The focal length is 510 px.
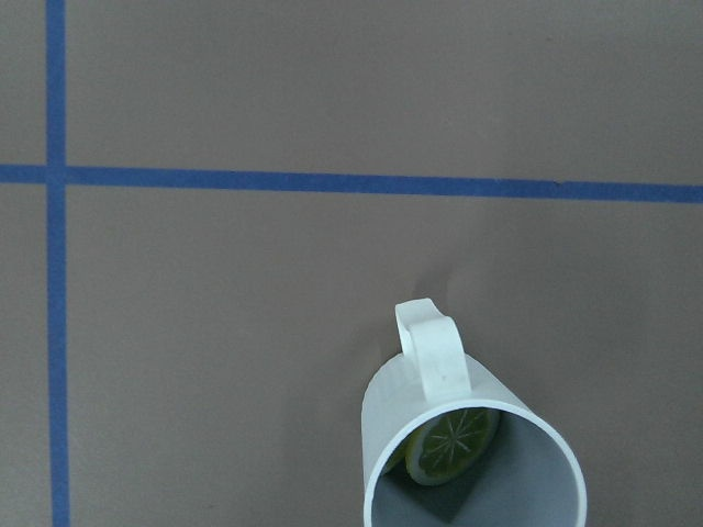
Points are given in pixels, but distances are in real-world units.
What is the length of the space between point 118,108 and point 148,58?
0.099 feet

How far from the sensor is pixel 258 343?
0.908 ft

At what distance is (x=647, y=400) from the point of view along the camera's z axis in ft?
0.933

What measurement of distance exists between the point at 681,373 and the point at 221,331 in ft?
0.838

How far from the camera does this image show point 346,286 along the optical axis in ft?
0.904

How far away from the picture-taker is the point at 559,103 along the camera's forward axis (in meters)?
0.271

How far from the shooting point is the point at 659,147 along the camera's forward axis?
0.898ft

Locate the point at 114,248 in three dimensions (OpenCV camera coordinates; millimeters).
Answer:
(-126, -10, 271)

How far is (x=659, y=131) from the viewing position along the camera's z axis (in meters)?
0.273

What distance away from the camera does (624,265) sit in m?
0.278

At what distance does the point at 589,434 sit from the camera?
0.936 feet

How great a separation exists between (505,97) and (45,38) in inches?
9.47

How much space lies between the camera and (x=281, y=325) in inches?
10.88

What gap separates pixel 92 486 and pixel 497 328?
0.239 m

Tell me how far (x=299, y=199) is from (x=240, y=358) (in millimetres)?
92

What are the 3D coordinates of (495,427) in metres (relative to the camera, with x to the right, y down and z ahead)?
(0.071, 0.080, 0.253)

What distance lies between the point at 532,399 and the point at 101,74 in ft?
0.944

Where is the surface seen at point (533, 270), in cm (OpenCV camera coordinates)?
(9.8, 0.2, 27.7)
